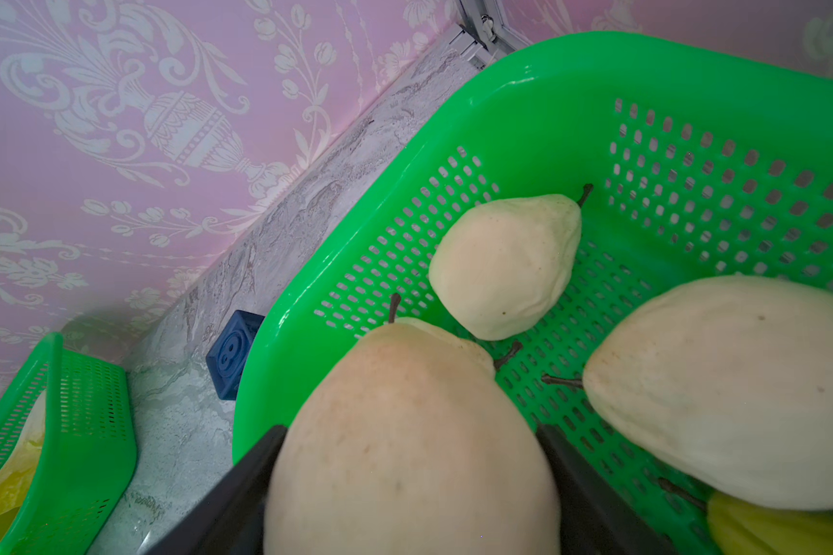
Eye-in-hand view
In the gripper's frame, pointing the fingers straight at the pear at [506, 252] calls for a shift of 1.8 in right and 0.9 in up.
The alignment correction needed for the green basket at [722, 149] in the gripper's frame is 4.4 in right and 2.7 in up.
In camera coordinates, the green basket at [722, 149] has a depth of 4.6 in.
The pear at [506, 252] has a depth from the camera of 6.1 in.
